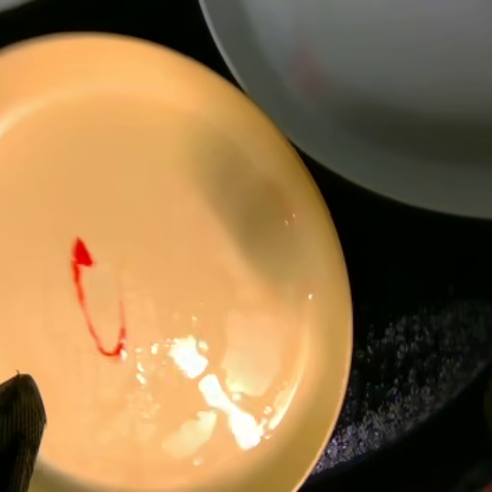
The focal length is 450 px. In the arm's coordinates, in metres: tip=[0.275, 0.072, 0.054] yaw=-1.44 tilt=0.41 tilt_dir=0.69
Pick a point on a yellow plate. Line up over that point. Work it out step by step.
Yellow plate: pixel (95, 178)
Where the gripper would land: (290, 330)
Error right in the image ≈ -0.072 m
Error up in the image ≈ 0.052 m
Image right, in the arm's axes = (cos(yaw), sin(yaw)) = (cos(-1.44), sin(-1.44)) = (0.130, -0.991)
Image up, in the arm's axes = (-sin(yaw), cos(yaw)) = (0.991, 0.130)
Move = error right * image right + error up * image up = -0.072 * (0.130, -0.991) + 0.052 * (0.991, 0.130) = (0.042, 0.078) m
Target = tip + move = (0.275, 0.072) + (0.042, 0.078) = (0.317, 0.150) m
Length of the move = sqrt(0.042^2 + 0.078^2) = 0.089 m
Lined up before moving (within 0.02 m)? 0.089 >= 0.02, so no
